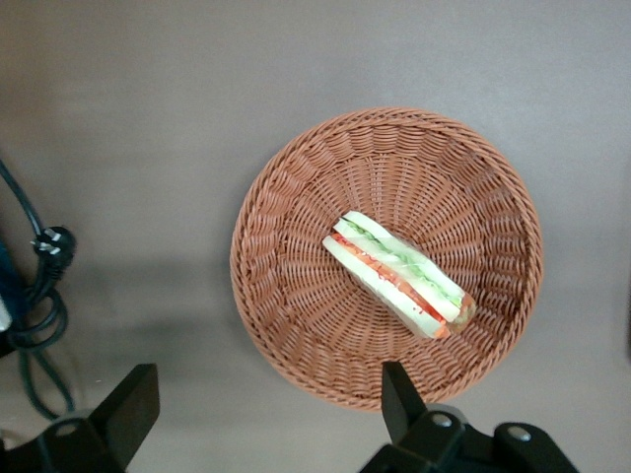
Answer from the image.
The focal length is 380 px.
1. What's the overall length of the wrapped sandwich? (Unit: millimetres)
146
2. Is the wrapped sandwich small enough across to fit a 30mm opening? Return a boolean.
false
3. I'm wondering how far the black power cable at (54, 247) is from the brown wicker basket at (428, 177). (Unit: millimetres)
390
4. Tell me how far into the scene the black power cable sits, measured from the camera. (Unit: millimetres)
392
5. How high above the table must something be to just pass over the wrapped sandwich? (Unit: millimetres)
131
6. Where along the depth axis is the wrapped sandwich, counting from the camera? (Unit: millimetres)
295
